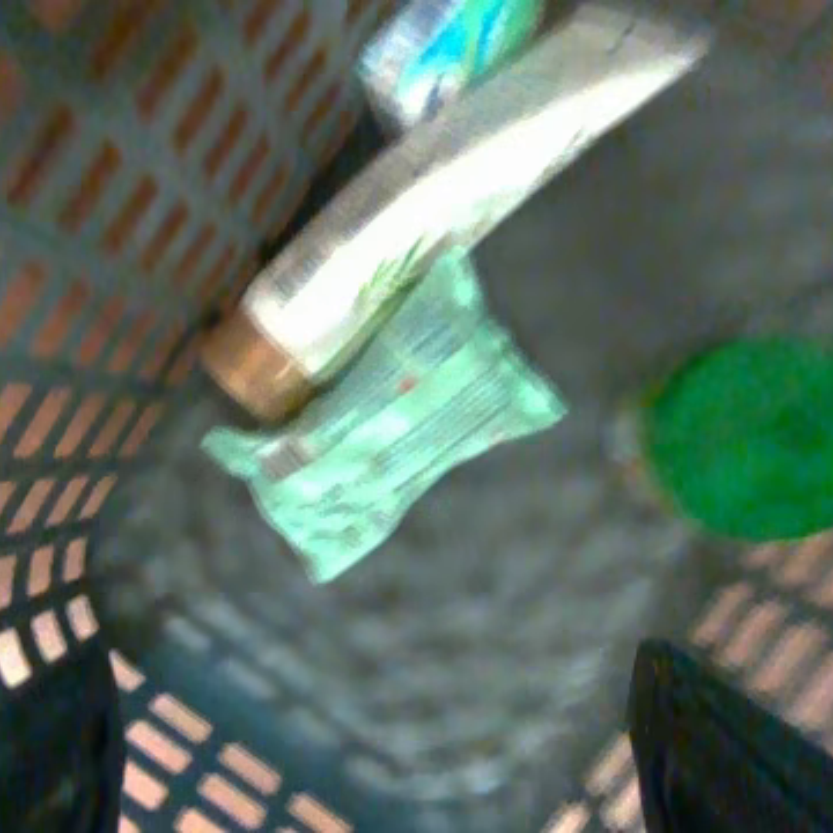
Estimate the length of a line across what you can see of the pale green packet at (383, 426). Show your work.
Actual span ≈ 12.6 cm
Opposite edges: (264, 517), (506, 334)
Span in pixels = √((506 − 264)² + (517 − 334)²) = 303 px
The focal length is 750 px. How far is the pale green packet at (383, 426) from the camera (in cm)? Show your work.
Depth = focal length × actual span ÷ span in pixels = 750 × 12.6 ÷ 303 = 31.2 cm
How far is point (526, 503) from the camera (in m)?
0.32
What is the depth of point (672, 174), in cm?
31.4
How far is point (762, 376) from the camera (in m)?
0.23
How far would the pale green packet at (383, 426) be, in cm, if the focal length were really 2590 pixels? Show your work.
Depth = focal length × actual span ÷ span in pixels = 2590 × 12.6 ÷ 303 = 107.7 cm
